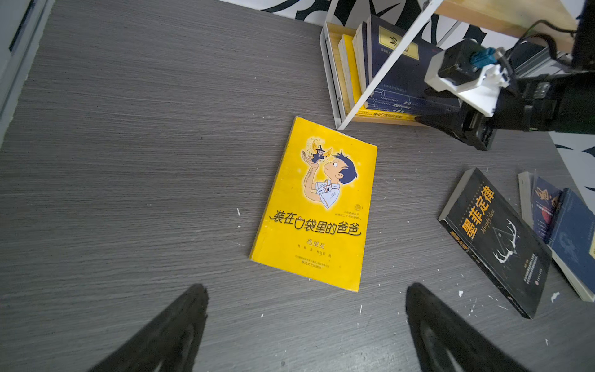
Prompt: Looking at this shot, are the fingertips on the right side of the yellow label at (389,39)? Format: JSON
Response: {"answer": false}

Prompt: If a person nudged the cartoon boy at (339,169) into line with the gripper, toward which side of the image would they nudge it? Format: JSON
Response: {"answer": "left"}

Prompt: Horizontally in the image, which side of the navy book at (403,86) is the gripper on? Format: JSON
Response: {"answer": "left"}

